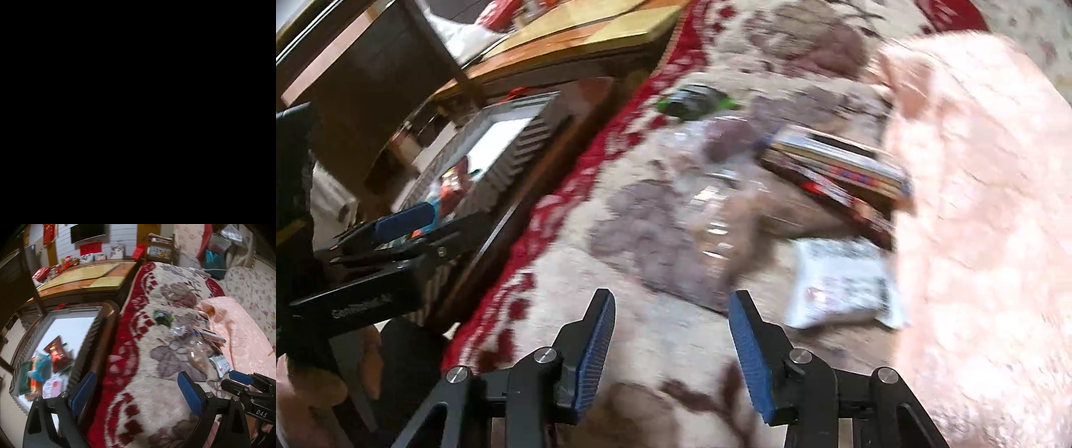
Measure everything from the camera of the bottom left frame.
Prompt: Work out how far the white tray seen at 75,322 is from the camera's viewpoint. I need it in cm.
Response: ~28.9 cm

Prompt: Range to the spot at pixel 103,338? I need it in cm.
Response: ~25.3 cm

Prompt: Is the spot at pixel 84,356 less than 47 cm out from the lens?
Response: yes

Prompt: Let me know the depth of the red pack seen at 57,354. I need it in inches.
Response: ~6.3 in

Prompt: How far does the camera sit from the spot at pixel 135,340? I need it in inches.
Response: ~10.5 in

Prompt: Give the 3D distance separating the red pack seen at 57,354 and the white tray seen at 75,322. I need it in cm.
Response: ~16.0 cm

